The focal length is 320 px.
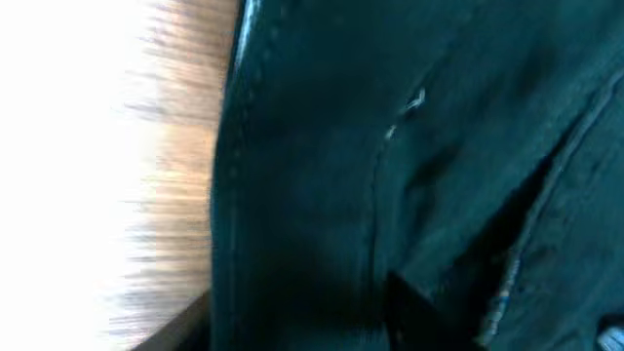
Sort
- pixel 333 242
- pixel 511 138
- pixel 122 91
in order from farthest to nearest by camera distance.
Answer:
pixel 511 138 > pixel 333 242 > pixel 122 91

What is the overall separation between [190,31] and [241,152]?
0.028 metres

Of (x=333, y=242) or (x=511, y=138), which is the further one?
(x=511, y=138)

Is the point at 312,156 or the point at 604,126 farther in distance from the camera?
the point at 604,126

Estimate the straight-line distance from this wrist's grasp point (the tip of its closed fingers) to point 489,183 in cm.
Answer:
7.2

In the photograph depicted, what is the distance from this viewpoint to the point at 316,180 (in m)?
0.082

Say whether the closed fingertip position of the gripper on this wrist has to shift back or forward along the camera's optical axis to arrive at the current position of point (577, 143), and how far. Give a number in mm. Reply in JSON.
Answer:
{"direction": "forward", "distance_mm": 28}

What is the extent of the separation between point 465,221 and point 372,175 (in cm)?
4.6

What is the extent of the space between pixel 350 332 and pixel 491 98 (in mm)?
83

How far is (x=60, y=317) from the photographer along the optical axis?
0.273ft

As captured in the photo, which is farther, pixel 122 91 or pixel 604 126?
pixel 604 126

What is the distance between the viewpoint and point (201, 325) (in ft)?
0.215

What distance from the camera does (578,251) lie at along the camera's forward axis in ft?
0.497

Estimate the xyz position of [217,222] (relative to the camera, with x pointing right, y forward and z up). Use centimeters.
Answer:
(-2.4, 7.9, -1.2)

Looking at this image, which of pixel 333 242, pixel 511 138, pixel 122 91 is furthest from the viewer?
pixel 511 138

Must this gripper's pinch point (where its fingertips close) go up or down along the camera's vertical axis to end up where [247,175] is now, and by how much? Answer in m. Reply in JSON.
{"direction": "up", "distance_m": 0.034}

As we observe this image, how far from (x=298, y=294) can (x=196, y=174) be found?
42 mm

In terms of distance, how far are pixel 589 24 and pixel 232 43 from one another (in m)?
0.112

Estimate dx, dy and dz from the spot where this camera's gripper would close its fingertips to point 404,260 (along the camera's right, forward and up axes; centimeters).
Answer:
(3.0, 0.6, 0.7)

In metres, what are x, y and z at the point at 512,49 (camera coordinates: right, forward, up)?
(0.060, 0.094, 0.038)

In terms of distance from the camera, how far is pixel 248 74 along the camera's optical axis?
2.74 inches

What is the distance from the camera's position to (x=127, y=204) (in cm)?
7.6

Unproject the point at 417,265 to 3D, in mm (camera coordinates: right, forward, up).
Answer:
(35, 106, -30)

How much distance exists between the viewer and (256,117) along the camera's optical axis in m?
0.074

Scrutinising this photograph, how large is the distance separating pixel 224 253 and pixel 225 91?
4.0 centimetres

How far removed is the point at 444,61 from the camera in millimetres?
87

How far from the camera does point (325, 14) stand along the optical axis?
70mm
